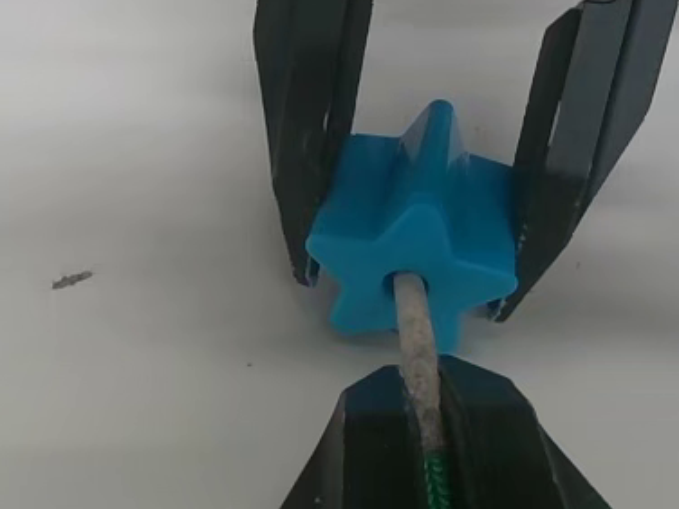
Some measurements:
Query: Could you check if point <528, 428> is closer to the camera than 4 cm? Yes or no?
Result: No.
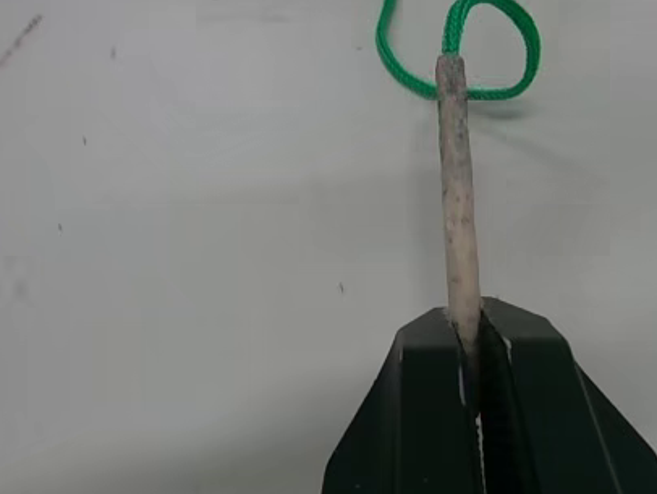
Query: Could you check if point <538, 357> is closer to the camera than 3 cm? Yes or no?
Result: No.
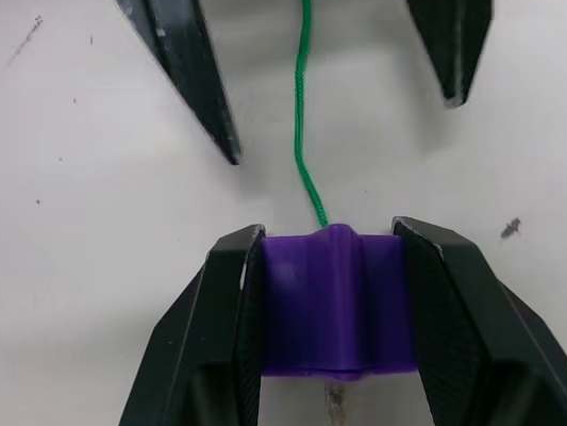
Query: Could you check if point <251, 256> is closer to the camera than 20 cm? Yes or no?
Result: Yes.
